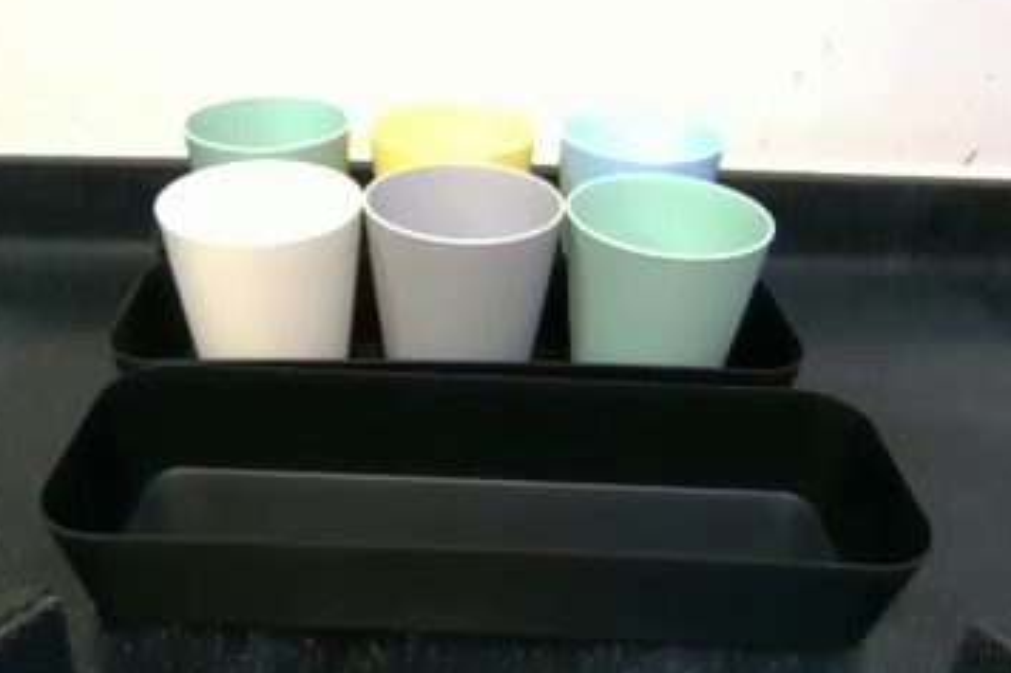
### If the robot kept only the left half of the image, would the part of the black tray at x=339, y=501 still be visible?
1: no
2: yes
2

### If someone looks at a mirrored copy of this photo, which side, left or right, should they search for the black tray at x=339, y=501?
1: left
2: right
2

